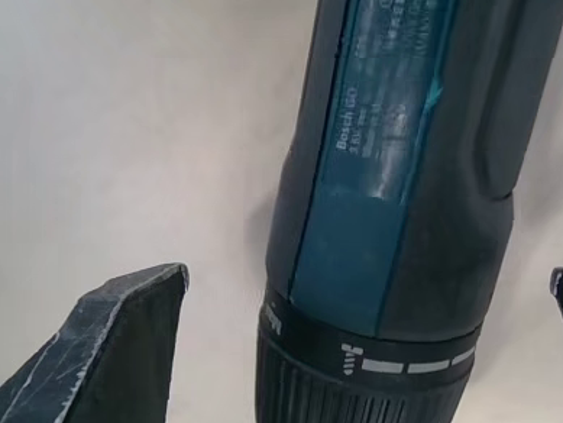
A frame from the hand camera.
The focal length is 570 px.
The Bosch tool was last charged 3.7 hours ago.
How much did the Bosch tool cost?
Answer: I can't tell its price from the photo.
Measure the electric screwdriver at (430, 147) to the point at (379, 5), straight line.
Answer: 0.8 in
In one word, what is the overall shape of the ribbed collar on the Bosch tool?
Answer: Cylindrical
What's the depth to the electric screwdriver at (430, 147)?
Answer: 3.0 in
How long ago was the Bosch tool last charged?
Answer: 3.7 hours ago
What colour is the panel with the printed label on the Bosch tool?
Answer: Dark teal blue
